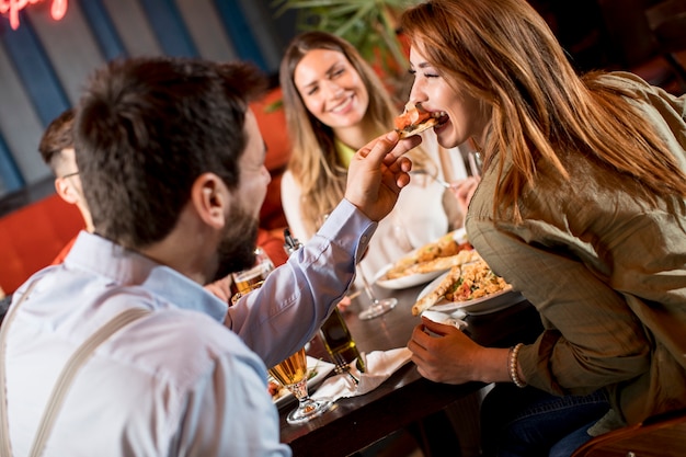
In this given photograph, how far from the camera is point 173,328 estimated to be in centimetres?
99

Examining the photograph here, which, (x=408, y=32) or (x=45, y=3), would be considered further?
(x=45, y=3)

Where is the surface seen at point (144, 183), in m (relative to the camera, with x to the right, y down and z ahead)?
(-0.30, -0.07, 1.08)

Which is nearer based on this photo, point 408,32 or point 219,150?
point 219,150

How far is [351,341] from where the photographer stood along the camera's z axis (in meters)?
1.73

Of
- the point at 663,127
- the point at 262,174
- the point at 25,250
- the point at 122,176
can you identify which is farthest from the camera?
the point at 25,250

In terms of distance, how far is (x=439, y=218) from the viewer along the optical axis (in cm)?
307

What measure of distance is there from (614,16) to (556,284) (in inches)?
215

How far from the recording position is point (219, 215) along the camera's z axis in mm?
1158

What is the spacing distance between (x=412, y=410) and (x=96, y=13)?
508 centimetres

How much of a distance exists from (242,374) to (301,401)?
2.13ft

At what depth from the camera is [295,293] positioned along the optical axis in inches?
64.2

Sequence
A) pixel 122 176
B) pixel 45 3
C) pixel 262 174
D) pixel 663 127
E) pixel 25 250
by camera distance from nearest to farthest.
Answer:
pixel 122 176, pixel 262 174, pixel 663 127, pixel 25 250, pixel 45 3

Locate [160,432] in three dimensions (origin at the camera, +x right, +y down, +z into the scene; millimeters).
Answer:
(-236, 264, 929)

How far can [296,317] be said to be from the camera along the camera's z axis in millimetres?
1604

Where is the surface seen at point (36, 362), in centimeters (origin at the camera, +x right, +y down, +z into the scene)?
(-45, 20, 105)

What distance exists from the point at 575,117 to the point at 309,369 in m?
0.85

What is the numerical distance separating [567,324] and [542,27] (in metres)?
0.64

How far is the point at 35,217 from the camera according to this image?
4707 millimetres

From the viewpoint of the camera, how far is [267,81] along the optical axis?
1298mm

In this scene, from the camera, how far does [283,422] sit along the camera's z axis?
1.60 m

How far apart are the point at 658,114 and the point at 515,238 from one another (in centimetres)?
55

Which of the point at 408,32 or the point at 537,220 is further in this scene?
the point at 408,32
